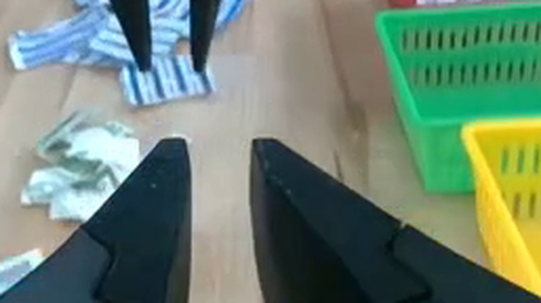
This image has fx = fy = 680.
deeper of point x=531, y=156 and point x=173, y=85: Point x=173, y=85
deeper of point x=177, y=194 and point x=62, y=93: Point x=62, y=93
deeper of point x=314, y=287 and point x=45, y=133: Point x=45, y=133
point x=207, y=146 range from camera: 42 cm
point-to-point distance point x=207, y=146–point x=314, y=287: 34 cm
distance from point x=177, y=194 to point x=62, y=93: 41 cm
